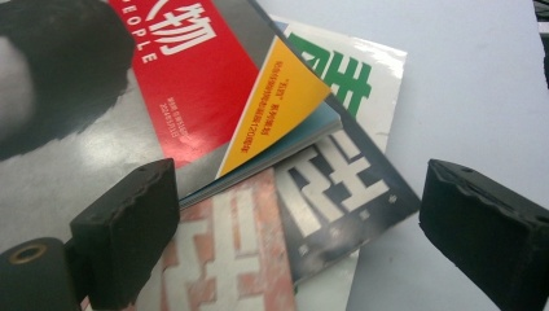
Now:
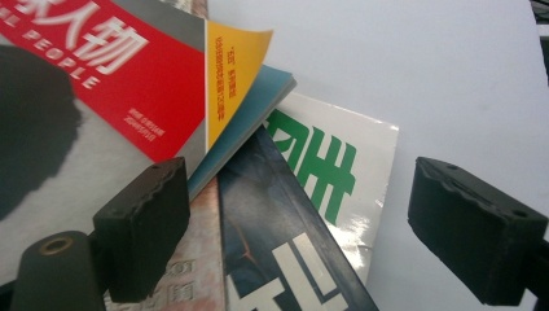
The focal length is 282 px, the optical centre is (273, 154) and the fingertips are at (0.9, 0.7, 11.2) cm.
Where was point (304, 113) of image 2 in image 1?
[325, 40]
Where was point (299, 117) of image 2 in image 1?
[321, 43]
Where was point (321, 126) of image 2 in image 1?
[340, 50]
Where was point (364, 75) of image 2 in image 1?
[375, 21]
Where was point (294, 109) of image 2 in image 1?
[316, 38]
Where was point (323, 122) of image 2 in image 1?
[341, 47]
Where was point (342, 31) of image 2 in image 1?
out of view
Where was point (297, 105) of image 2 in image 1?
[318, 35]
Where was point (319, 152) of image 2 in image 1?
[339, 68]
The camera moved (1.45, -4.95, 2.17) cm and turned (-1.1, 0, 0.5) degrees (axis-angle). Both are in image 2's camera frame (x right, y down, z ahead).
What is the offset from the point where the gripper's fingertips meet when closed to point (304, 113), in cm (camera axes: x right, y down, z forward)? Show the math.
In image 1: (325, 40)
Lens distortion: small
Without the rotation = (325, 40) rotated by (1.1, 0, -0.5) degrees = (324, 33)
Shift in y = 33 - 113 = -80 px
Pixels from centre = 33 - 154 = -121 px
Depth = (focal length · move down - pixels from centre · move ahead) / shift = (282 · (-4.95) - (-121) · 2.17) / (-80) = (-1395.9 - (-262.57)) / (-80) = -1133.33 / (-80) = 14.2 cm
Right of the camera = (x - centre x) · depth / focal length = (304 - 273) · 14.2 / 282 = 1.6 cm
Down from the camera = (y - centre y) · depth / focal length = (113 - 154) · 14.2 / 282 = -2.1 cm
From the fingertips = (right, down, depth) - fingertips = (1.6, -2.1, 14.2) - (0.9, 0.7, 11.2) = (0.7, -2.8, 3.0) cm
Between the fingers? no
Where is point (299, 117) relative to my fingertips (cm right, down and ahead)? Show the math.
In image 1: (321, 43)
Lens distortion: small
Without the rotation = (321, 43) rotated by (1.1, 0, -0.5) degrees = (320, 36)
Shift in y = 36 - 117 = -81 px
Pixels from centre = 36 - 154 = -118 px
Depth = (focal length · move down - pixels from centre · move ahead) / shift = (282 · (-4.95) - (-118) · 2.17) / (-81) = (-1395.9 - (-256.06)) / (-81) = -1139.84 / (-81) = 14.1 cm
Right of the camera = (x - centre x) · depth / focal length = (299 - 273) · 14.1 / 282 = 1.3 cm
Down from the camera = (y - centre y) · depth / focal length = (117 - 154) · 14.1 / 282 = -1.8 cm
From the fingertips = (right, down, depth) - fingertips = (1.3, -1.8, 14.1) - (0.9, 0.7, 11.2) = (0.4, -2.5, 2.9) cm
Between the fingers? no
